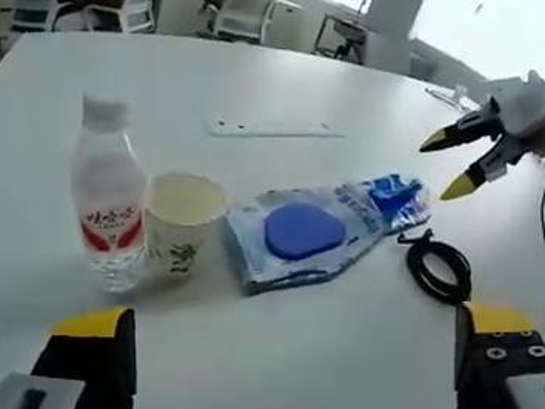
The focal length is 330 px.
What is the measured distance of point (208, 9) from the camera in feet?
8.702

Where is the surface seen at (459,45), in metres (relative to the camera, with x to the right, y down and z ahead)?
(1.571, -1.312, 2.149)

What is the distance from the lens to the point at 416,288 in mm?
365

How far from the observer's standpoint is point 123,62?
0.643 meters

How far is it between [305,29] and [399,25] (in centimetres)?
118.9

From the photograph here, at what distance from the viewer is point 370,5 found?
272.4cm

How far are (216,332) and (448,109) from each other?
1372mm

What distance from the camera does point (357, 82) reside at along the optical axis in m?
1.054

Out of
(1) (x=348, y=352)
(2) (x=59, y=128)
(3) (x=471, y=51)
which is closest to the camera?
(1) (x=348, y=352)

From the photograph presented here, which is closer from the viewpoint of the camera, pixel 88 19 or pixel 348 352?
pixel 348 352

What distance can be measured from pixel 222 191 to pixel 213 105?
1.162 ft

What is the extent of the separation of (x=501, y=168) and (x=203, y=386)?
0.413m

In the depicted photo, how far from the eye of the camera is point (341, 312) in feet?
1.030

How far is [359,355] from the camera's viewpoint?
279mm

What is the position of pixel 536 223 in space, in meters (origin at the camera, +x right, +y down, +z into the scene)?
(0.658, 0.070, 0.615)

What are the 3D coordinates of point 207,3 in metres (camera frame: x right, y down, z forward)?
(-0.666, -1.898, 2.631)

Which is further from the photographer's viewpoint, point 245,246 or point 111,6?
point 111,6

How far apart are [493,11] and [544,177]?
1777 mm

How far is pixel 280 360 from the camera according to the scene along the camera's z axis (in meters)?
0.259

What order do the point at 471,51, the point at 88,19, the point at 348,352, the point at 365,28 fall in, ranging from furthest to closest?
the point at 365,28
the point at 471,51
the point at 88,19
the point at 348,352

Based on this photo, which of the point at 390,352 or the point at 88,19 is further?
the point at 88,19

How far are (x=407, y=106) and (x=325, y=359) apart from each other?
0.963 metres

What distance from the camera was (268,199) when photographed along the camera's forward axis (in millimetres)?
402
